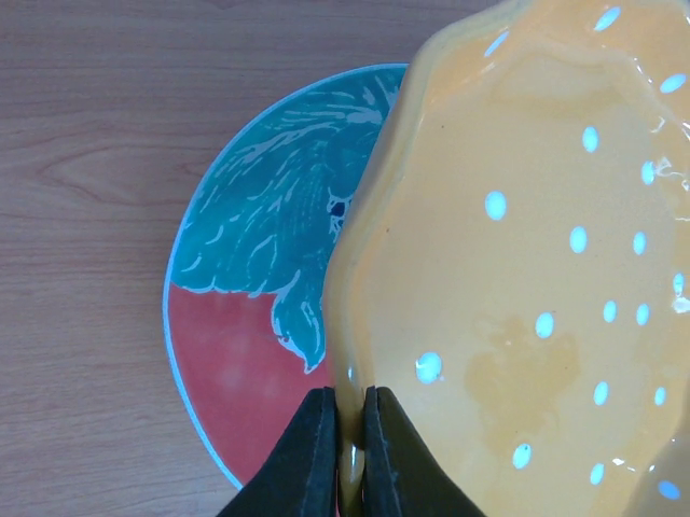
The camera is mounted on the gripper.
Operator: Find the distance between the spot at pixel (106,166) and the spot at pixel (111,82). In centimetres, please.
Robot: Just about 4.5 centimeters.
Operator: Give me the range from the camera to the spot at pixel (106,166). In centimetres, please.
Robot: It's roughly 21.7 centimeters from the lens.
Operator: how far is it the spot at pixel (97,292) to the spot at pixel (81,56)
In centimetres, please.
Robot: approx 12.2 centimeters
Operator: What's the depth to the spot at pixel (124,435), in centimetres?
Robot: I'd say 21.4 centimeters.
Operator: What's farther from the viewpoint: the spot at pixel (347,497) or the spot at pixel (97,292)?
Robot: Farther: the spot at pixel (97,292)
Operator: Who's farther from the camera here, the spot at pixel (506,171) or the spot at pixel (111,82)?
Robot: The spot at pixel (111,82) is farther.
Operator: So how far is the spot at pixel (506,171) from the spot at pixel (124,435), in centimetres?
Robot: Close to 21.7 centimeters.
